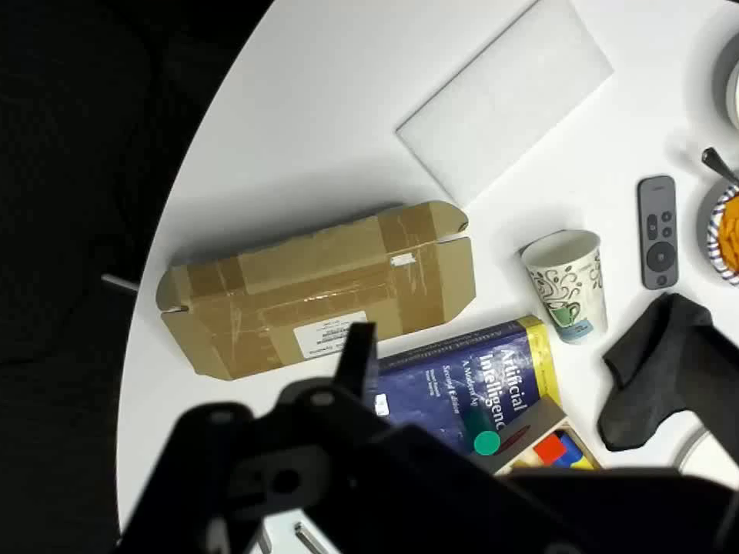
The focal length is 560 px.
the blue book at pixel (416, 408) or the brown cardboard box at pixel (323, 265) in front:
brown cardboard box
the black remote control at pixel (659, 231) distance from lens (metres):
0.662
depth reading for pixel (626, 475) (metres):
0.092
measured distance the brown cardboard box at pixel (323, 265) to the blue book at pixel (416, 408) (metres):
0.219
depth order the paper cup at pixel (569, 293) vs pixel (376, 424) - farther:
paper cup at pixel (569, 293)
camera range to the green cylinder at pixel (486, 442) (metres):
0.629
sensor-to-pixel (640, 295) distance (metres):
0.688
